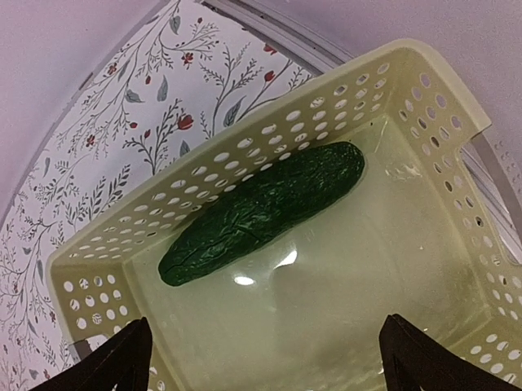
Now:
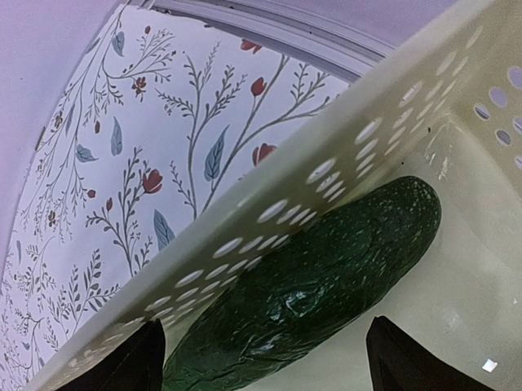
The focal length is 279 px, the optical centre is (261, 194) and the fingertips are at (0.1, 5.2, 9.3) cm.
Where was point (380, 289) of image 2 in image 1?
[319, 197]
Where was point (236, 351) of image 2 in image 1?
[227, 224]
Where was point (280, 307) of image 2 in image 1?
[260, 195]
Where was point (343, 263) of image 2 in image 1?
[299, 174]
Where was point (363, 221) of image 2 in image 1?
[314, 156]
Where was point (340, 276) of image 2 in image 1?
[297, 181]
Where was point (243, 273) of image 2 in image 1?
[239, 183]
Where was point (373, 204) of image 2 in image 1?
[321, 149]
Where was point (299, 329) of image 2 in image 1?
[270, 210]
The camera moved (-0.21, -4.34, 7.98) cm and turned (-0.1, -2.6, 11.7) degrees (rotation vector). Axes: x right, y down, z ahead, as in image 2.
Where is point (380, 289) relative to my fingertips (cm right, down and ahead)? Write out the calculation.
Match in image 1: (319, 197)
Lens distortion: too large to triangulate
Depth ≈ 9.5 cm
Right of the camera ≈ 4.5 cm
Down from the camera ≈ 3.6 cm
Offset = (right, down, depth) - fingertips = (4.5, 3.6, 9.5) - (0.1, 5.2, 9.3) = (4.4, -1.6, 0.2) cm
Between the fingers? maybe
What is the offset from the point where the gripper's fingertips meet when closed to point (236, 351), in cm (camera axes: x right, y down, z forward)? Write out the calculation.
Match in image 1: (227, 224)
Lens distortion: too large to triangulate
Depth ≈ 9.7 cm
Right of the camera ≈ -1.0 cm
Down from the camera ≈ 6.2 cm
Offset = (right, down, depth) - fingertips = (-1.0, 6.2, 9.7) - (0.1, 5.2, 9.3) = (-1.1, 1.0, 0.4) cm
Between the fingers? yes
